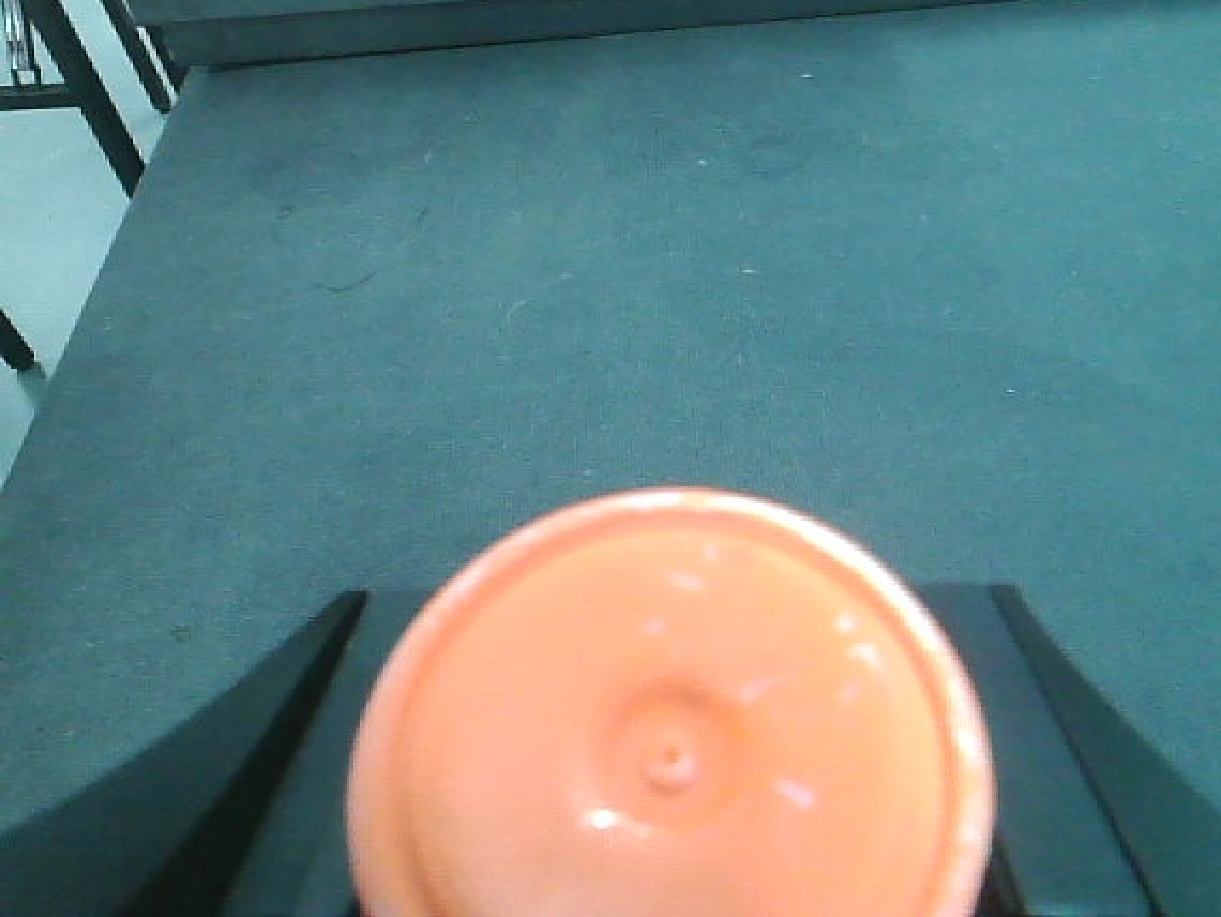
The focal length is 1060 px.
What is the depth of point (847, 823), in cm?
7.8
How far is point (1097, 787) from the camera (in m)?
0.08
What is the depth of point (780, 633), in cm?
8.9
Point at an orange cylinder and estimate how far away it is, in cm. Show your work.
Position in the image: (673, 703)
Edges: (369, 702), (977, 702)
Apparent size = 977 - 369 = 608 px
Actual size ≈ 4.8 cm
Distance = focal length · actual size / apparent size = 1060 · 4.8 / 608 = 8.4 cm
